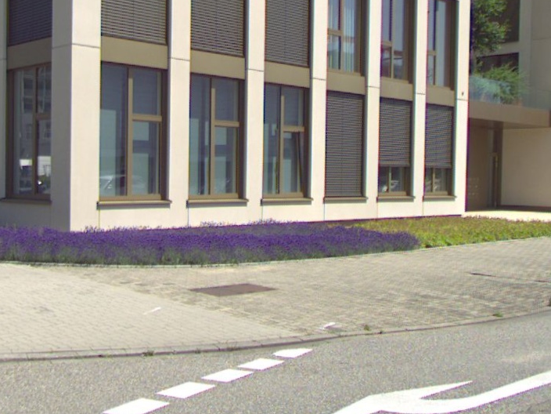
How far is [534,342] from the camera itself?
8788mm

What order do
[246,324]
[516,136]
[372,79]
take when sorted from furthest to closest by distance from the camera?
[516,136] → [372,79] → [246,324]

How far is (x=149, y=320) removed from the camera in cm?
887

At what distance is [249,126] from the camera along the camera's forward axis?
793 inches

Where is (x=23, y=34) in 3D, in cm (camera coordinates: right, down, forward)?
(-583, -387, 1733)

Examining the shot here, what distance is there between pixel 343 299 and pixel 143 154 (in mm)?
8579

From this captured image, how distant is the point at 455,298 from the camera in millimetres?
11877

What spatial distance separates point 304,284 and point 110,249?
329cm

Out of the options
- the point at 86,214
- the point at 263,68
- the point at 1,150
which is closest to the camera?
the point at 86,214

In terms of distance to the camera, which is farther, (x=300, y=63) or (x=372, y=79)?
(x=372, y=79)

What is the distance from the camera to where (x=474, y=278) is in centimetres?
1380

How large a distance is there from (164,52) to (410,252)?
22.7ft

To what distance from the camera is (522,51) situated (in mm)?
39963

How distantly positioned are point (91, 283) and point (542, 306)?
6.34 m

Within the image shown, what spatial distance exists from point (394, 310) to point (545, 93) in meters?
31.6

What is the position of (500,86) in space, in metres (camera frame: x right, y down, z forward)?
(9.59, -5.10, 36.70)

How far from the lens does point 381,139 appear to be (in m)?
24.9

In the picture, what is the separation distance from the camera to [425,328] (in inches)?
373

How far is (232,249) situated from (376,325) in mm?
5002

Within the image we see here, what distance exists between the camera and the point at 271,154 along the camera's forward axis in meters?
21.7

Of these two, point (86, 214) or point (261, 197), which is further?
point (261, 197)

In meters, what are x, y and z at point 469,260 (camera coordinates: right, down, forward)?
(3.73, 1.01, 16.44)

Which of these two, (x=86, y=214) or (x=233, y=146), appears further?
(x=233, y=146)
